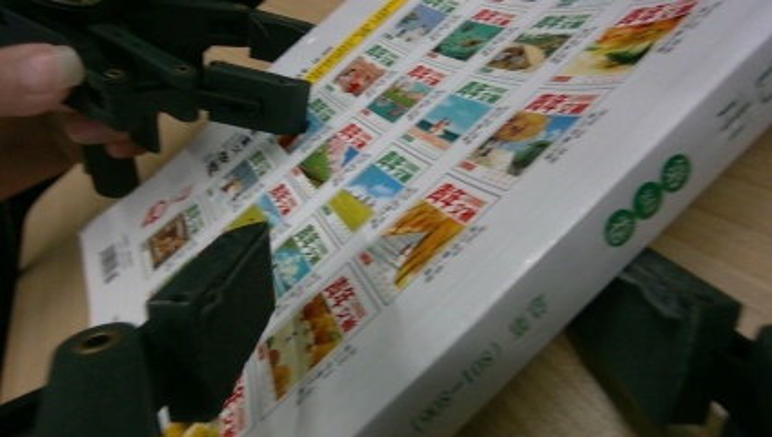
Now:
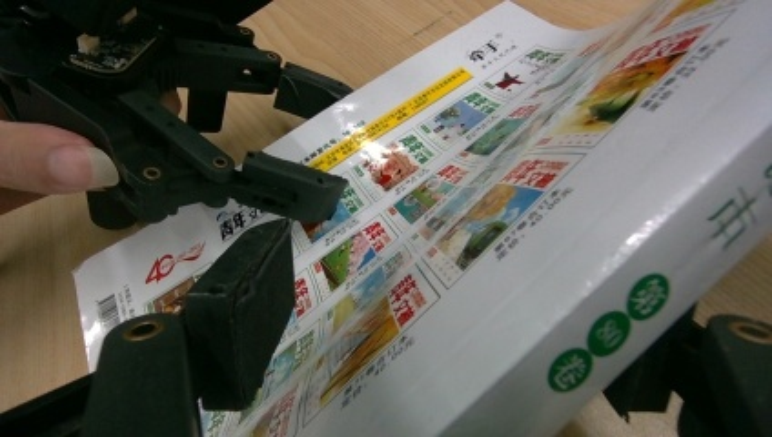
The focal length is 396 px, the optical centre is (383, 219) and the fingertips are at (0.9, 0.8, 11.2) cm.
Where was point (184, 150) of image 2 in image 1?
[148, 60]
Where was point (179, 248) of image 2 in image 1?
[171, 193]
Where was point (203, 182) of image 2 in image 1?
[169, 92]
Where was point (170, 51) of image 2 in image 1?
[142, 3]
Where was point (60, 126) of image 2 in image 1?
[34, 43]
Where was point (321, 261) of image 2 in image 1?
[299, 166]
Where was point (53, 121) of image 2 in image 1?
[27, 40]
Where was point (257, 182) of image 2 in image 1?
[222, 90]
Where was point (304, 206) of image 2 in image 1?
[273, 114]
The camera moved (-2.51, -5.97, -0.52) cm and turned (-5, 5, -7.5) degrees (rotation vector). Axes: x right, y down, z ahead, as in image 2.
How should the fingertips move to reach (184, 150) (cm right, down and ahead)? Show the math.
Match in image 1: (148, 60)
Lens distortion: small
Corrected for the turn = (148, 60) rotated by (5, -5, 7.5) degrees = (115, -28)
Parallax in y = -28 − 150 = -178 px
Pixels from centre = -28 − 219 = -247 px
Depth = (focal length × move down − pixels from centre × move ahead) / parallax = (396 × (-5.97) − (-247) × (-0.52)) / (-178) = (-2364.12 − 128.44) / (-178) = -2492.56 / (-178) = 14.0 cm
Right of the camera = (x − centre x) × depth / focal length = (184 − 383) × 14.0 / 396 = -7.0 cm
Down from the camera = (y − centre y) × depth / focal length = (150 − 219) × 14.0 / 396 = -2.4 cm
From the fingertips = (right, down, depth) − fingertips = (-7.0, -2.4, 14.0) − (0.9, 0.8, 11.2) = (-7.9, -3.2, 2.8) cm
Between the fingers? no
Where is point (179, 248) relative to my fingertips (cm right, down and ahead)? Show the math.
Match in image 1: (171, 193)
Lens distortion: small
Corrected for the turn = (171, 193) rotated by (5, -5, 7.5) degrees = (129, 124)
Parallax in y = 124 − 248 = -124 px
Pixels from centre = 124 − 219 = -95 px
Depth = (focal length × move down − pixels from centre × move ahead) / parallax = (396 × (-5.97) − (-95) × (-0.52)) / (-124) = (-2364.12 − 49.4) / (-124) = -2413.52 / (-124) = 19.5 cm
Right of the camera = (x − centre x) × depth / focal length = (179 − 383) × 19.5 / 396 = -10.0 cm
Down from the camera = (y − centre y) × depth / focal length = (248 − 219) × 19.5 / 396 = 1.4 cm
From the fingertips = (right, down, depth) − fingertips = (-10.0, 1.4, 19.5) − (0.9, 0.8, 11.2) = (-10.9, 0.6, 8.3) cm
Between the fingers? no
